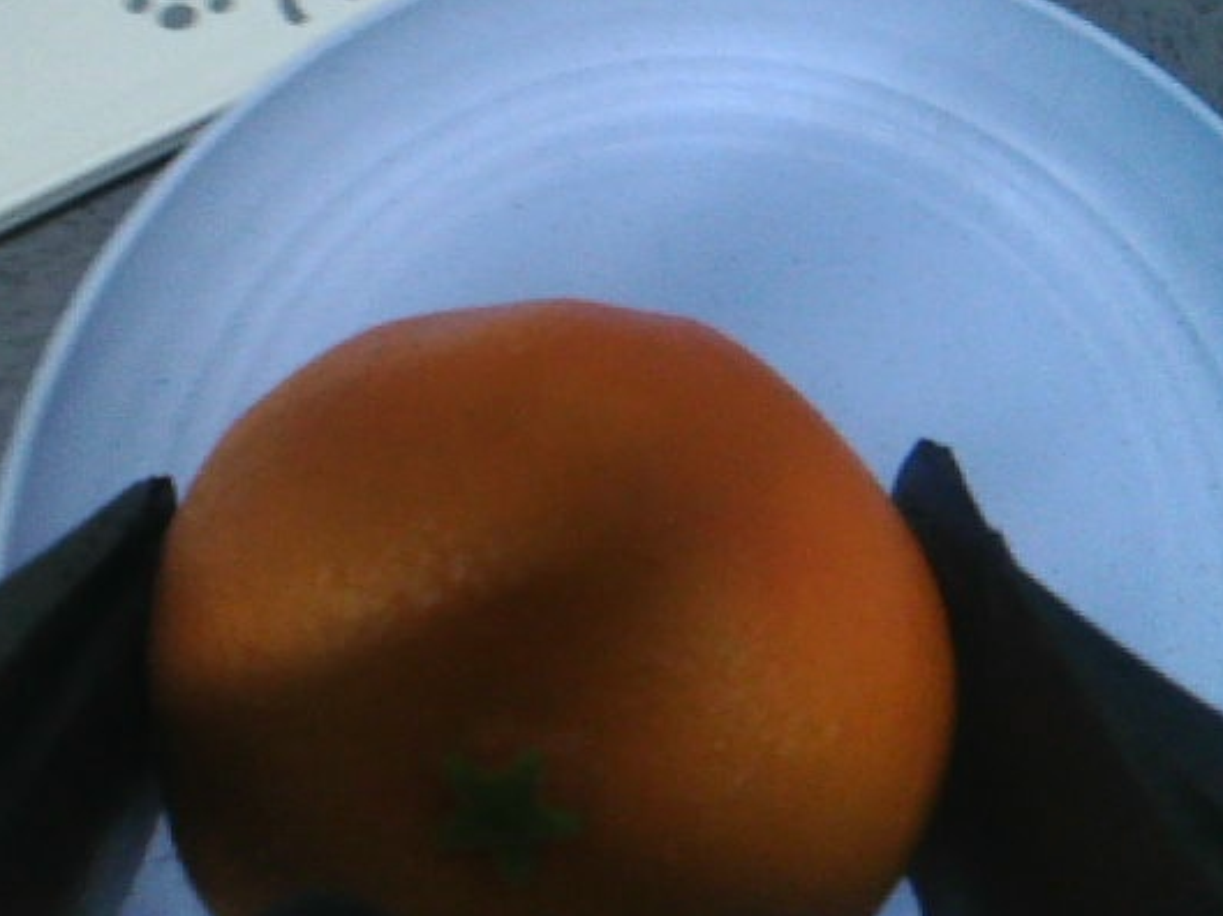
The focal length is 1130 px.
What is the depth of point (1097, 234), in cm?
21.6
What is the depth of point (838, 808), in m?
0.081
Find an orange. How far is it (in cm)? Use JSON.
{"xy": [549, 637], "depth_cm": 8.0}
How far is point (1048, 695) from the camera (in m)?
0.083
